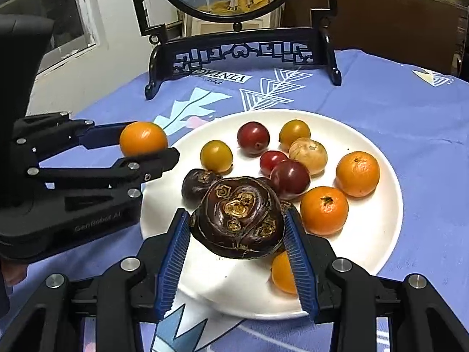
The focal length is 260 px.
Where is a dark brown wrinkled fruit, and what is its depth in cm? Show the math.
Location: (236, 220)
Endpoints: (236, 177), (236, 258)
Apparent size = 258 − 177 = 81 px
Physical size ≈ 3.7 cm
Depth = focal length × physical size ÷ apparent size = 260 × 3.7 ÷ 81 = 11.9 cm
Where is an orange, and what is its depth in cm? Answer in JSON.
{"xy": [357, 173], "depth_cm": 22.9}
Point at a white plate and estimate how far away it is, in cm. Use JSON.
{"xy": [239, 288], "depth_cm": 19.1}
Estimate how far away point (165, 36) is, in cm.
50.1
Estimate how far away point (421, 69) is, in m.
0.484
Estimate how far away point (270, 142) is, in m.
0.327
